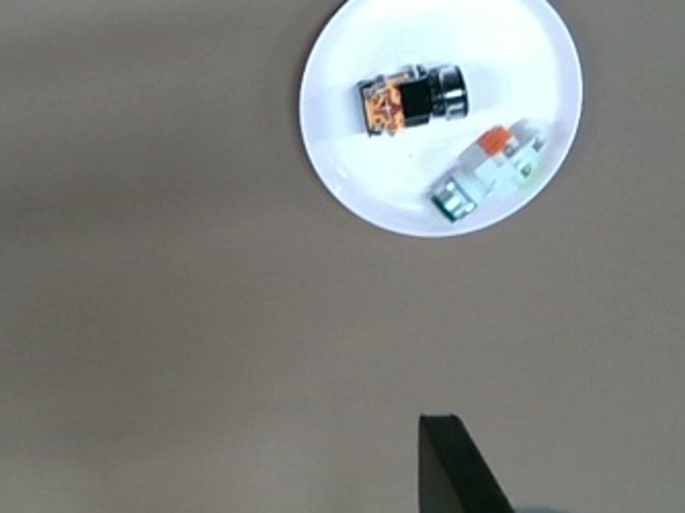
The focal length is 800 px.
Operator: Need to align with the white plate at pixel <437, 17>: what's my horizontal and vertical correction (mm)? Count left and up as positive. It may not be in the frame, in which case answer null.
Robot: [-146, 100]
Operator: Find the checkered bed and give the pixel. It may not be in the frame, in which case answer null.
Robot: null
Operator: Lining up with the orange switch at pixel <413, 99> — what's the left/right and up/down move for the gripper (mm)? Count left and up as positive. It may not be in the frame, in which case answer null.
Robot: [-128, 47]
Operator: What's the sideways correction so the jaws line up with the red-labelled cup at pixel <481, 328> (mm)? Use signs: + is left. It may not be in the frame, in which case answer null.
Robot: null
